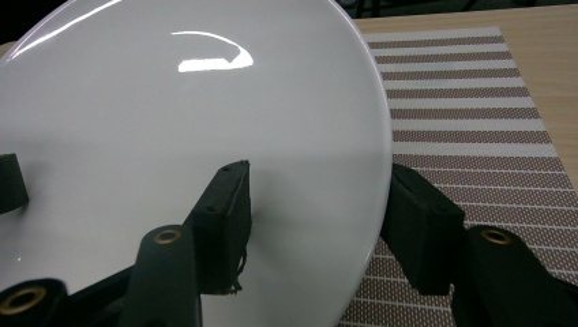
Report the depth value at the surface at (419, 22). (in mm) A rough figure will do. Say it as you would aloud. Three hundred millimetres.
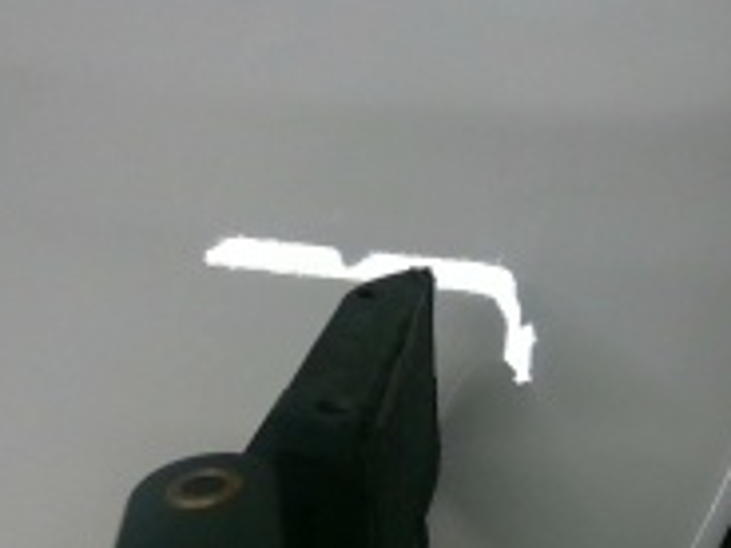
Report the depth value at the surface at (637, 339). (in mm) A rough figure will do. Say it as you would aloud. Ninety millimetres.
